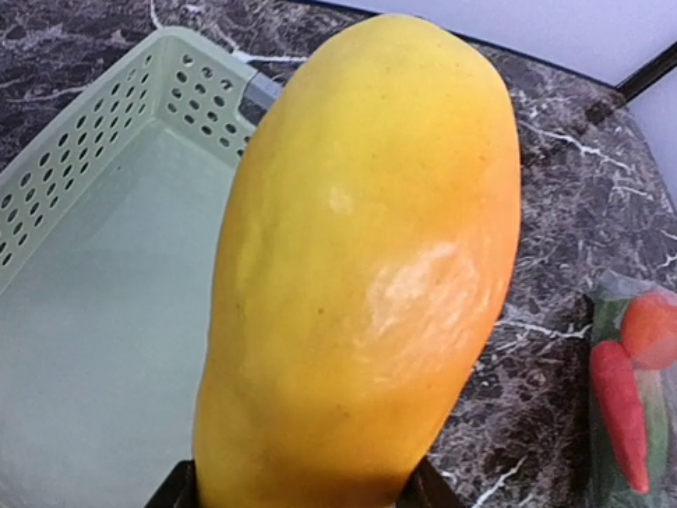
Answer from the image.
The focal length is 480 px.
<question>What's the range from the camera to pixel <589, 2>?</question>
<answer>55.8 cm.</answer>
<question>How far is pixel <20, 162> from where the picture was taken?</question>
<answer>18.7 cm.</answer>
<question>Between pixel <108, 431> and pixel <78, 9>, what's the distance?</question>
<answer>32.9 cm.</answer>
<question>Verify: pixel <27, 391> has smaller depth from the camera than pixel <101, 191>. True or false?</question>
<answer>True.</answer>
